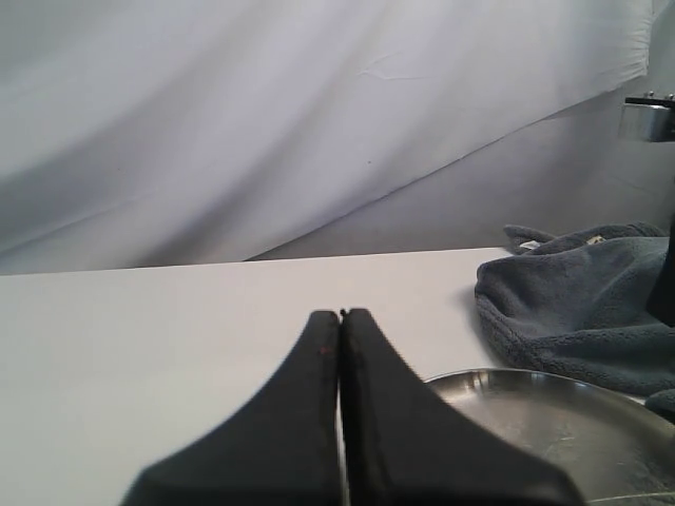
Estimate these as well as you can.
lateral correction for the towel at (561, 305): right
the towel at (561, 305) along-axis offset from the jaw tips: 27.5cm
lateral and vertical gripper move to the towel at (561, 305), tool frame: right: 18.1cm; down: 13.4cm
